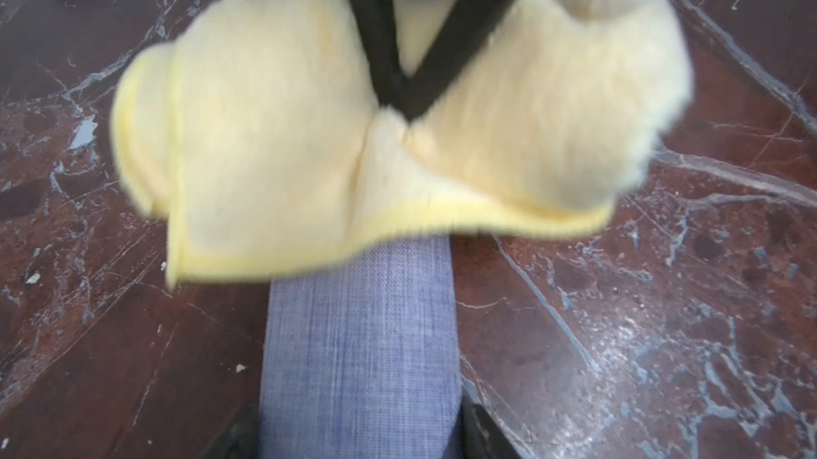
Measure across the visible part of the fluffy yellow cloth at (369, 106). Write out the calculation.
Real span ≈ 15.0 cm
Edges: (112, 141), (689, 63)
Span in pixels = √((689 − 112)² + (141 − 63)²) = 582 px
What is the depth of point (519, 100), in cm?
7.5
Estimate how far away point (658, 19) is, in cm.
6.3
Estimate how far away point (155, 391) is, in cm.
13.3
